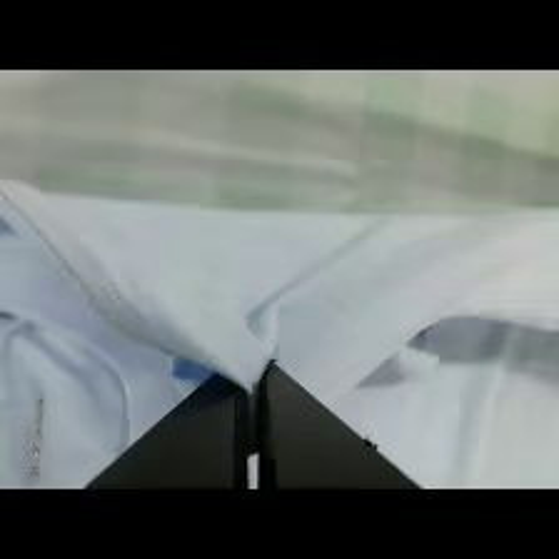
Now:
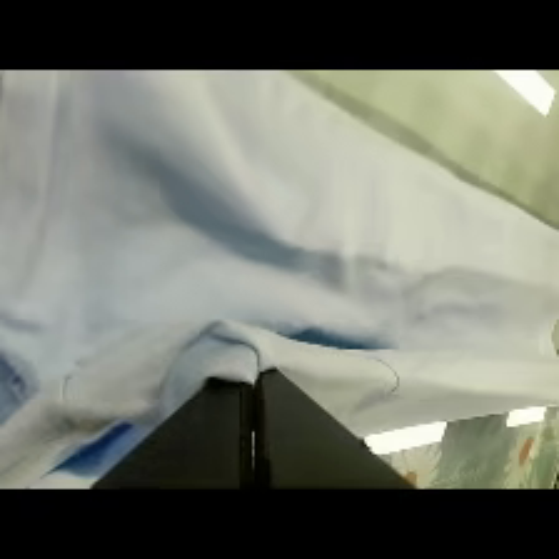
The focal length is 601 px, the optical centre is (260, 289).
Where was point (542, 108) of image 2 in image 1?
out of view
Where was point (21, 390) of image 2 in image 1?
out of view
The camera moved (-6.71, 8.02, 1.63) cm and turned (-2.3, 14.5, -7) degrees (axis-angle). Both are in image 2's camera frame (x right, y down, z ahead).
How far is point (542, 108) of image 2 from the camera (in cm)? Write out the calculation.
Match in image 1: out of view, so can't triangulate
Estimated depth ≈ 47.3 cm
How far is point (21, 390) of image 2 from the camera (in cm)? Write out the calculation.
Match in image 1: out of view, so can't triangulate
Estimated depth ≈ 22.4 cm
